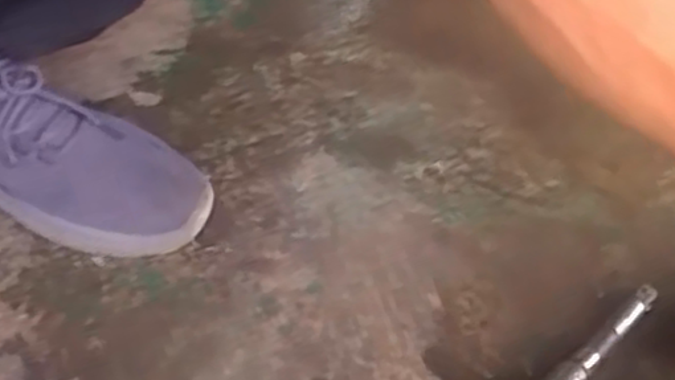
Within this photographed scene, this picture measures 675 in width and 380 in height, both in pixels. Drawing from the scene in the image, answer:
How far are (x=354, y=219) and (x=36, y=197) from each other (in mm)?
213

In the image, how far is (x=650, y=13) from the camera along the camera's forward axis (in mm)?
255

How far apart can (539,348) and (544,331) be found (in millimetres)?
15

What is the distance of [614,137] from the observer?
0.706 m

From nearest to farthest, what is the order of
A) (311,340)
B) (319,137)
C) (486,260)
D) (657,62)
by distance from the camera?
1. (657,62)
2. (311,340)
3. (486,260)
4. (319,137)

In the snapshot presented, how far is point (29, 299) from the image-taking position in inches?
21.00

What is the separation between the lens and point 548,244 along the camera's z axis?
0.615m

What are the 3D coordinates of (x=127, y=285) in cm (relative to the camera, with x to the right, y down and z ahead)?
(-13.4, 6.1, 54.9)

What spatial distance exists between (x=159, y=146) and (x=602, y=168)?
1.115 ft

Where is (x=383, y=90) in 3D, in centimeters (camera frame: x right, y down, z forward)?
(3.8, -8.3, 72.4)

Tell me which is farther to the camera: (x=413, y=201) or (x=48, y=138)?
(x=413, y=201)

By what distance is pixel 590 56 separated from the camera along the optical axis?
0.268 metres

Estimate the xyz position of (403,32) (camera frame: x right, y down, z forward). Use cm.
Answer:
(5.9, -14.1, 77.7)

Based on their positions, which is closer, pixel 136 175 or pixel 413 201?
pixel 136 175

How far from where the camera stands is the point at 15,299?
0.532 meters

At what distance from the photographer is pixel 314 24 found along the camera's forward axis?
0.757 metres

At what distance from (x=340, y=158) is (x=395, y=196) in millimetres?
51

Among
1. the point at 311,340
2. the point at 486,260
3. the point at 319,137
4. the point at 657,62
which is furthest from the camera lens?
the point at 319,137

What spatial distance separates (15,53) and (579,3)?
1.146ft

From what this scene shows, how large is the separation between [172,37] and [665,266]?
43.0cm

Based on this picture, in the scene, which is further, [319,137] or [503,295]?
[319,137]

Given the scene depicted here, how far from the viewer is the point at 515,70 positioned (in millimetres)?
745

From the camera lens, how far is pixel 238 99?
2.272ft
